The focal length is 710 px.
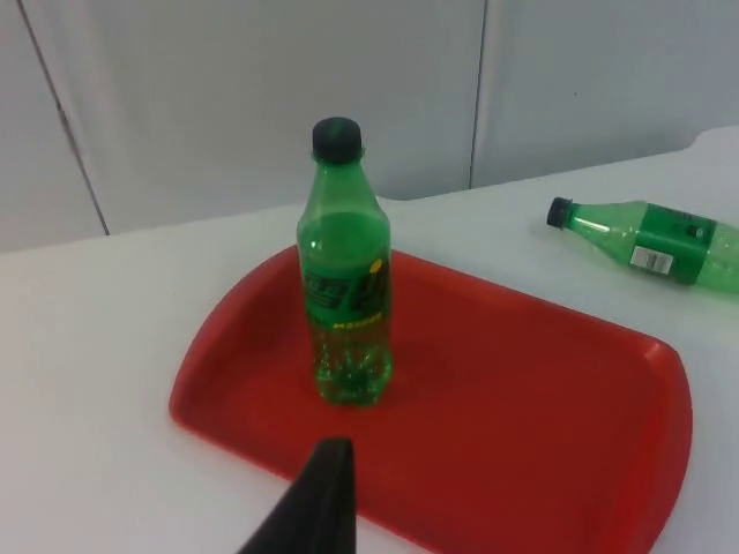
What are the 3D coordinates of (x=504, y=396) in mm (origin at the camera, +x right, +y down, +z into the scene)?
(104, 85, 566)

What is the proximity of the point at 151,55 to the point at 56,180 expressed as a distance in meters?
0.154

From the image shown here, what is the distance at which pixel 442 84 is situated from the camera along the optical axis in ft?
2.320

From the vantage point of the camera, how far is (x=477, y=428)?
0.543 metres

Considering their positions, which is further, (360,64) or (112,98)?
(360,64)

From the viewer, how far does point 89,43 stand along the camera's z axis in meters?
0.584

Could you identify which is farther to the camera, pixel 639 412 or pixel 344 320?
pixel 639 412

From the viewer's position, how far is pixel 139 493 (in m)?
0.512

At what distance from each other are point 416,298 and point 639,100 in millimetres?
369

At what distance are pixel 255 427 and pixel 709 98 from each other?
2.102ft

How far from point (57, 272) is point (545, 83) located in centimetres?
52.4

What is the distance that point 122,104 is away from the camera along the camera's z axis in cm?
62.8

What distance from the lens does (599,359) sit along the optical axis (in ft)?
1.939

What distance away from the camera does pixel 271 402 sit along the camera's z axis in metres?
0.565

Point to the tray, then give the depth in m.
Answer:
[521, 394], 0.567 m

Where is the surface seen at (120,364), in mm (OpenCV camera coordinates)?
(-213, 63, 599)

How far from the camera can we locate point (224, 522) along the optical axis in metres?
0.494

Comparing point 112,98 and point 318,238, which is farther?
point 112,98
